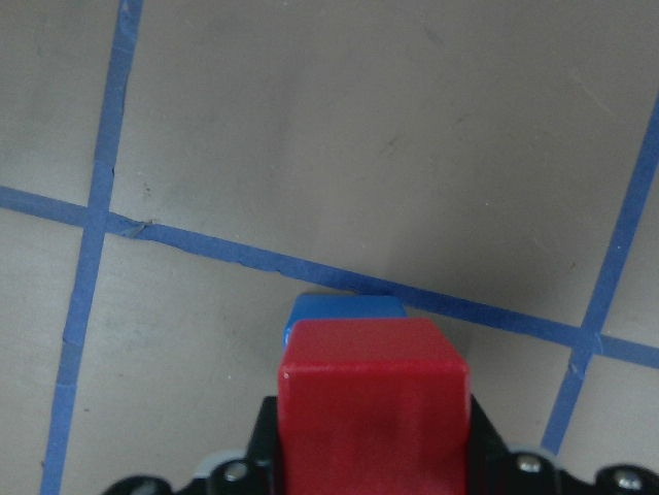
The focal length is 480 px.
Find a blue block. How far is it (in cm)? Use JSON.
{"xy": [310, 306], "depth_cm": 20.9}
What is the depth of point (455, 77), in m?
0.210
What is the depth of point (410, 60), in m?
0.209
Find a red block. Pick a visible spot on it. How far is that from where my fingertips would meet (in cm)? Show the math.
Where the fingertips would meet: at (366, 420), depth ≈ 16.0 cm
Red block: at (374, 402), depth ≈ 12.6 cm
Ahead = object depth - fingertip depth = 12.6 - 16.0 = -3.4 cm
Right of the fingertips ≈ -0.1 cm
Down from the fingertips ≈ -1.7 cm
Distance = sqrt(ahead^2 + right^2 + down^2) = sqrt((-3.4)^2 + (-0.1)^2 + (-1.7)^2) = 3.8 cm
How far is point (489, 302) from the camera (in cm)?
22.5
